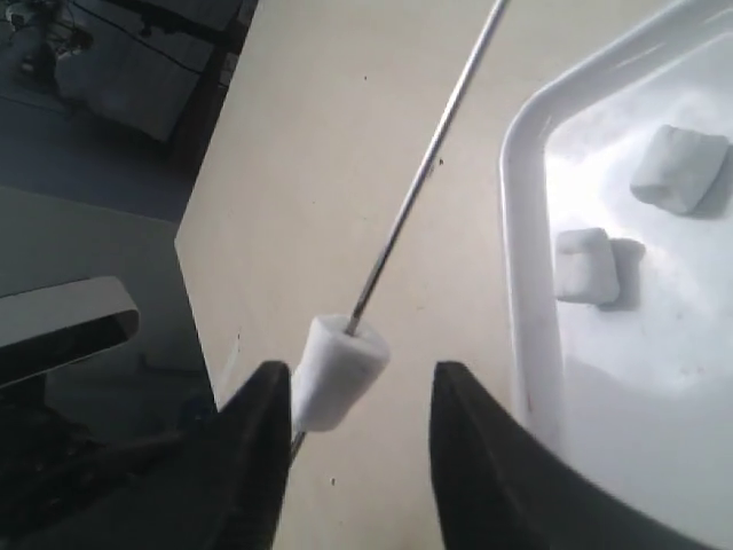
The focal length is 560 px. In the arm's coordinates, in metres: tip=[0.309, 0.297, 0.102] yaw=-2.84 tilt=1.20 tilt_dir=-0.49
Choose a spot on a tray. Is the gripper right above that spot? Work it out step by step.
Tray: at (622, 386)
Where the gripper would land: (675, 427)
Error right in the picture ≈ -0.016 m
Error up in the picture ≈ 0.013 m
Picture right, in the arm's axes = (cos(yaw), sin(yaw)) = (cos(-2.84), sin(-2.84)) = (-0.955, -0.297)
Picture up, in the arm's axes = (-sin(yaw), cos(yaw)) = (0.297, -0.955)
Move = error right * picture right + error up * picture up = -0.016 * (-0.955, -0.297) + 0.013 * (0.297, -0.955) = (0.019, -0.008) m
New position = tip + move = (0.309, 0.297) + (0.019, -0.008) = (0.328, 0.289) m
Distance to move = sqrt(0.019^2 + (-0.008)^2) = 0.021 m
Lined up (within 0.02 m)? 0.021 >= 0.02, so no
